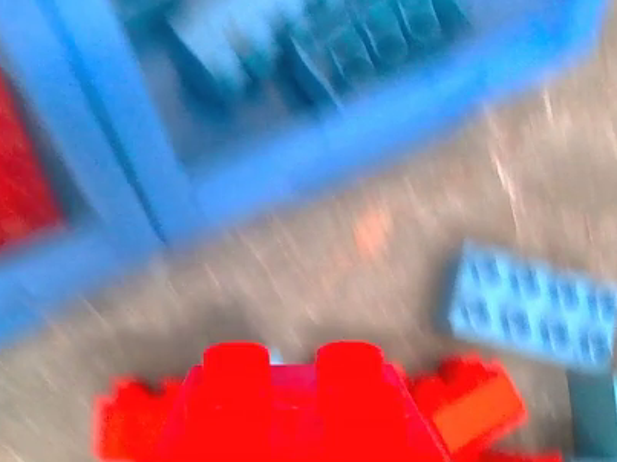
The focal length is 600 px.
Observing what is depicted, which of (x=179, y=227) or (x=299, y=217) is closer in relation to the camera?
(x=179, y=227)

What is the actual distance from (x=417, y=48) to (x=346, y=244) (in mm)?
77

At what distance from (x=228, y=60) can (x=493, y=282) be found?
0.403 feet

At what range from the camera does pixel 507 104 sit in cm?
25.9

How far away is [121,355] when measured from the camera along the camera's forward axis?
216mm

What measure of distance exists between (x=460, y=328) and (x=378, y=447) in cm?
16.9

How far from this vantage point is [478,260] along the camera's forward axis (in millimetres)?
223

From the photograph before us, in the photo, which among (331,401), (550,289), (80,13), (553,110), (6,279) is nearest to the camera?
(331,401)

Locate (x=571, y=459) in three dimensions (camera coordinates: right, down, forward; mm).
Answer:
(105, 91, 236)

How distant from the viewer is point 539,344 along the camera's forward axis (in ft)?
0.731

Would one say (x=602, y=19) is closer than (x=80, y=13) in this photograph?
No

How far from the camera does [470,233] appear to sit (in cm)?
24.6

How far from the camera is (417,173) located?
0.247 metres

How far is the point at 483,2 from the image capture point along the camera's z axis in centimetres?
22.6

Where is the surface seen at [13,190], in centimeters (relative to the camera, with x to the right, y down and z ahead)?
(-9.7, -1.3, 19.4)

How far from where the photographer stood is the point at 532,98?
0.261 m

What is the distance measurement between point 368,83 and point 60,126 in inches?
4.88

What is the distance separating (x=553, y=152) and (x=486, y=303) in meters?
0.080

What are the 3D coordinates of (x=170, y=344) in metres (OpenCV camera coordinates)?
(-0.051, 0.042, 0.219)

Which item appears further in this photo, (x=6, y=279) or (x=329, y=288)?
(x=329, y=288)

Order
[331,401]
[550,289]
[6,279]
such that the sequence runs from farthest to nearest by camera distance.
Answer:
1. [550,289]
2. [6,279]
3. [331,401]

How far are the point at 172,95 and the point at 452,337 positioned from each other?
0.143 metres

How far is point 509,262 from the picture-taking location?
22.6cm
